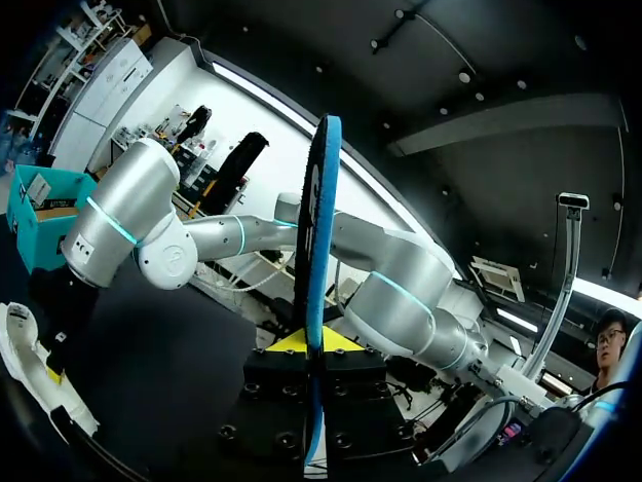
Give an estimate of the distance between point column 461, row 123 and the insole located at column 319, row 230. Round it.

about 2.3 metres

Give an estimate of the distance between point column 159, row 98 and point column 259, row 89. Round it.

about 1.8 metres

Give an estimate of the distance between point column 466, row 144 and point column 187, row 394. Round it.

about 3.2 metres

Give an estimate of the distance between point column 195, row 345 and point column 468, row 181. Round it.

about 3.6 metres

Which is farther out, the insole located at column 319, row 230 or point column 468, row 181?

point column 468, row 181

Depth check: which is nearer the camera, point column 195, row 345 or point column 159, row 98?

point column 195, row 345

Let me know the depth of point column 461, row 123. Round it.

about 1.5 metres

